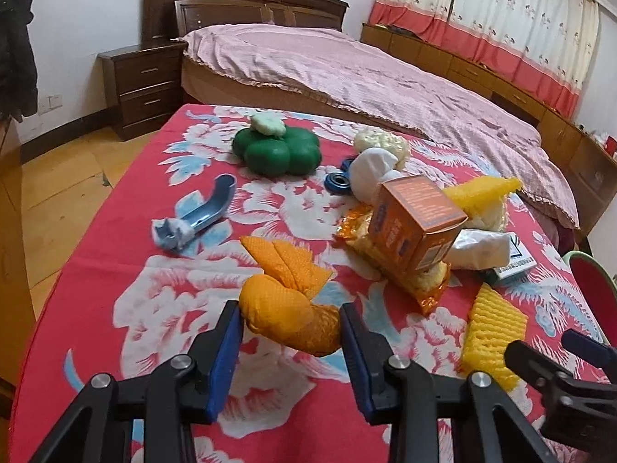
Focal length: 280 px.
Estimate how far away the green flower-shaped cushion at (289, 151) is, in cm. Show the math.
Actual span ≈ 8.8 cm
Opposite edges: (234, 153), (320, 150)
Span in pixels = √((320 - 234)² + (153 - 150)²) = 86 px
Depth = focal length × actual span / span in pixels = 280 × 8.8 / 86 = 28.7 cm
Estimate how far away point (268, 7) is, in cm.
164.0
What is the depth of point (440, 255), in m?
0.173
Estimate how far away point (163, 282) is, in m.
0.171
